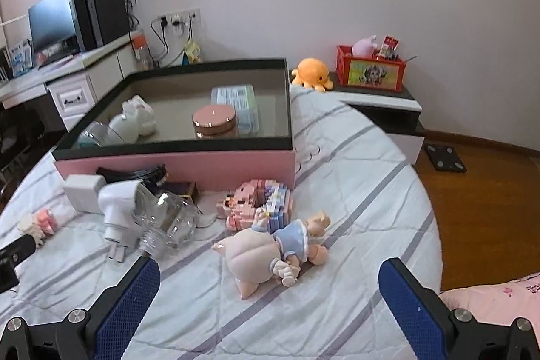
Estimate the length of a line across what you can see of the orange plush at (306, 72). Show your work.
Actual size ≈ 17.0 cm
Endpoints: (293, 69), (330, 78)
Size in the image = √((330 - 293)² + (78 - 69)²) = 38 px
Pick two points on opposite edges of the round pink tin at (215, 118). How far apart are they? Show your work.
Actual size ≈ 4.4 cm
Endpoints: (193, 126), (235, 113)
Size in the image = √((235 - 193)² + (126 - 113)²) = 44 px
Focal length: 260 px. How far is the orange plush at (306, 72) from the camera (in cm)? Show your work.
Depth = focal length · actual size / size in the image = 260 · 17.0 / 38 = 116.3 cm
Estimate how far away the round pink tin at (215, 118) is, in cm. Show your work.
Depth = focal length · actual size / size in the image = 260 · 4.4 / 44 = 26.0 cm
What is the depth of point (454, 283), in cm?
82.7
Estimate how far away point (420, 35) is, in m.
1.09
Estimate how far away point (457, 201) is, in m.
1.14
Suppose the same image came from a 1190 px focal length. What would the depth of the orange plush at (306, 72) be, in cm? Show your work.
Depth = focal length · actual size / size in the image = 1190 · 17.0 / 38 = 532.4 cm
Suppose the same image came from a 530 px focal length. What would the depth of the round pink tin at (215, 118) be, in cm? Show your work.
Depth = focal length · actual size / size in the image = 530 · 4.4 / 44 = 53.0 cm
